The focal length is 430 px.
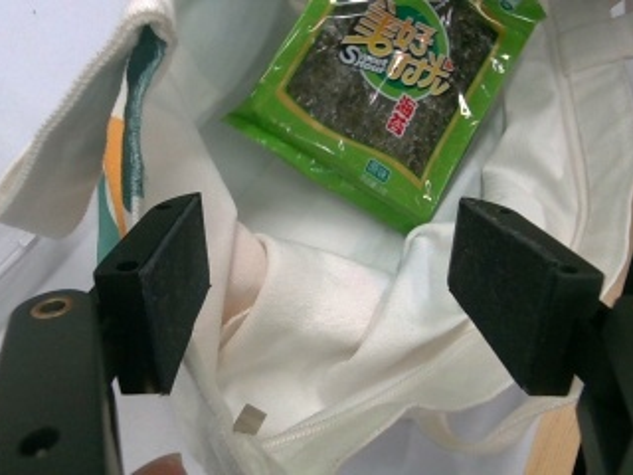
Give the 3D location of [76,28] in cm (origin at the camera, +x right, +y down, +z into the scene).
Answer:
(-15.3, -13.3, 26.5)

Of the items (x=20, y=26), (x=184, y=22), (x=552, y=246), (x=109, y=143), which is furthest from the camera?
(x=20, y=26)

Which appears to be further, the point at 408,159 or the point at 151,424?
the point at 408,159

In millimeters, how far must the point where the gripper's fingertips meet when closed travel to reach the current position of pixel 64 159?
76

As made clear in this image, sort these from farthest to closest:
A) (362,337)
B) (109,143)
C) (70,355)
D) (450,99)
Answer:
(450,99), (362,337), (109,143), (70,355)

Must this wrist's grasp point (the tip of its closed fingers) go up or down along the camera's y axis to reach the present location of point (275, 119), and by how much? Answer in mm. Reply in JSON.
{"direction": "up", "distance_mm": 49}

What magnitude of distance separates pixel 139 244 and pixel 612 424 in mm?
84

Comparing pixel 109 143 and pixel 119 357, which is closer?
pixel 119 357

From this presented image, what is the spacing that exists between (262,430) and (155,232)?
0.106 meters

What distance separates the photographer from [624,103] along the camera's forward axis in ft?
0.707

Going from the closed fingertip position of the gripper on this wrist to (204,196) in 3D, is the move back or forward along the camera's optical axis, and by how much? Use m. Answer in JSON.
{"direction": "forward", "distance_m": 0.058}

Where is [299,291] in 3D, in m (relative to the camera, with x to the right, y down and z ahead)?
(-0.007, 0.021, 0.169)

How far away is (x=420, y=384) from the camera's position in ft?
0.502

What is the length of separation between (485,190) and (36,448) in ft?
0.734

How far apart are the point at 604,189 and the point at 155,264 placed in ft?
0.691

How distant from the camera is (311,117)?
0.199 m

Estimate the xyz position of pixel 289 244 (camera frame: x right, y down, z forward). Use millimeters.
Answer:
(-11, 3, 181)

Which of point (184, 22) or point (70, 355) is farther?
point (184, 22)

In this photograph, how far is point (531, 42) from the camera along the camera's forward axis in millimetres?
246

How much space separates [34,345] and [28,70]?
253 mm

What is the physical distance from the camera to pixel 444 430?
0.654ft

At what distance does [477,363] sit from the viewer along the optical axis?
0.157 meters

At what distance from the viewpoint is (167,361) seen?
0.267 feet

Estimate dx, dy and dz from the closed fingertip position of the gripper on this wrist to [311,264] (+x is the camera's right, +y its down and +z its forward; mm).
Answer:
(-3, 16, 71)

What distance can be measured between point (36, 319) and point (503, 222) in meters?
0.091

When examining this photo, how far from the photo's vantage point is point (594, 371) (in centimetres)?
7.1

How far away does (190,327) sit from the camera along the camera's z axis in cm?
9.6
